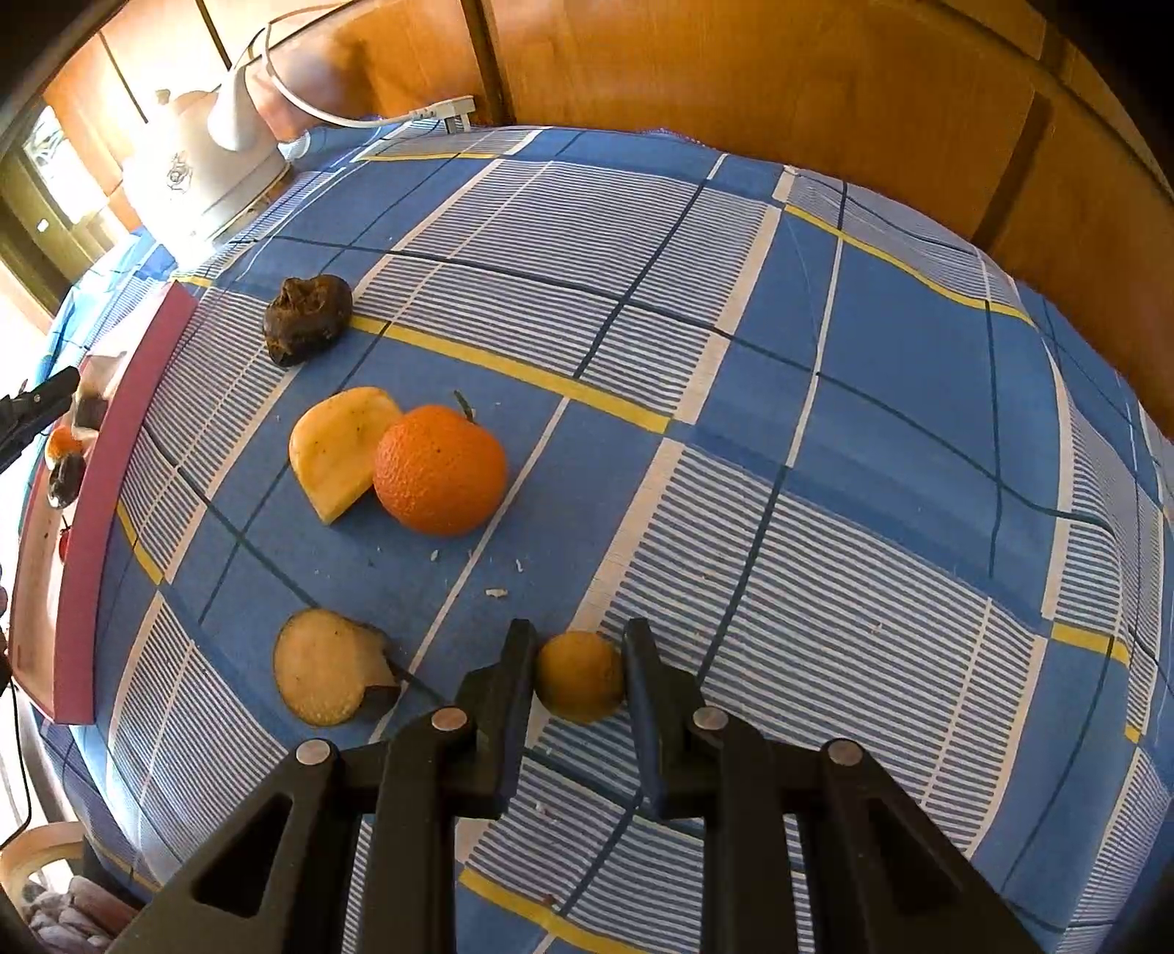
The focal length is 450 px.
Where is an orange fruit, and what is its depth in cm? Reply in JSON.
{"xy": [442, 472], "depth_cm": 11.3}
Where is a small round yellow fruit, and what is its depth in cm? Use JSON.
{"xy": [580, 667], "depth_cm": 10.6}
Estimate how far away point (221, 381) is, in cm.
17.9
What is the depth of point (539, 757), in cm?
11.2
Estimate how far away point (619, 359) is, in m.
0.15
